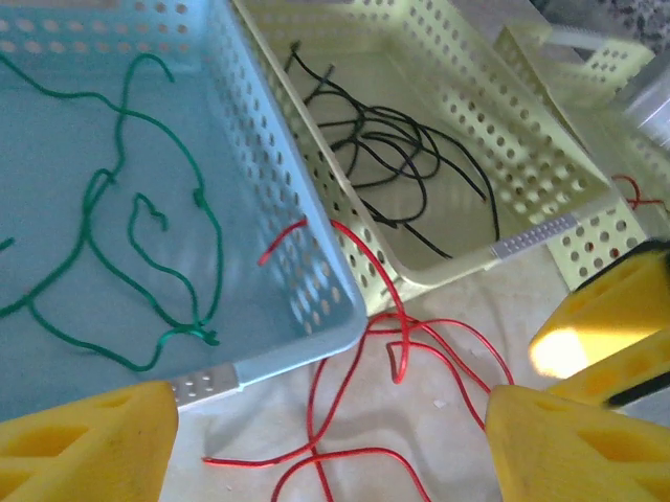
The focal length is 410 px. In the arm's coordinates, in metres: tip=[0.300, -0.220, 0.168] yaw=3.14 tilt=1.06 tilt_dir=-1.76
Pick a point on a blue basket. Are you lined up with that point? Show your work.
Blue basket: at (315, 263)
Going straight down, the gripper lands at: (239, 468)
Gap right in the picture ≈ 0.019 m
Gap up in the picture ≈ 0.093 m
Picture right, in the arm's axes = (cos(yaw), sin(yaw)) = (cos(3.14), sin(3.14)) = (-1.000, 0.002)
Picture up, in the arm's axes = (-sin(yaw), cos(yaw)) = (-0.002, -1.000)
Move = gap right * picture right + gap up * picture up = 0.019 * (-1.000, 0.002) + 0.093 * (-0.002, -1.000) = (-0.019, -0.093) m
New position = tip + move = (0.300, -0.220) + (-0.019, -0.093) = (0.281, -0.313) m
Length of the move = sqrt((-0.019)^2 + (-0.093)^2) = 0.095 m
Lined up (within 0.02 m)? 0.095 >= 0.02, so no
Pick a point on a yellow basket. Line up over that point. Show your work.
Yellow basket: at (544, 224)
Going straight down, the gripper lands at: (239, 468)
Gap right in the picture ≈ 0.159 m
Gap up in the picture ≈ 0.133 m
Picture right, in the arm's axes = (cos(yaw), sin(yaw)) = (cos(3.14), sin(3.14)) = (-1.000, 0.002)
Picture up, in the arm's axes = (-sin(yaw), cos(yaw)) = (-0.002, -1.000)
Move = gap right * picture right + gap up * picture up = 0.159 * (-1.000, 0.002) + 0.133 * (-0.002, -1.000) = (-0.159, -0.133) m
New position = tip + move = (0.300, -0.220) + (-0.159, -0.133) = (0.141, -0.353) m
Length of the move = sqrt((-0.159)^2 + (-0.133)^2) = 0.207 m
Already lined up (within 0.02 m)? 0.207 >= 0.02, so no
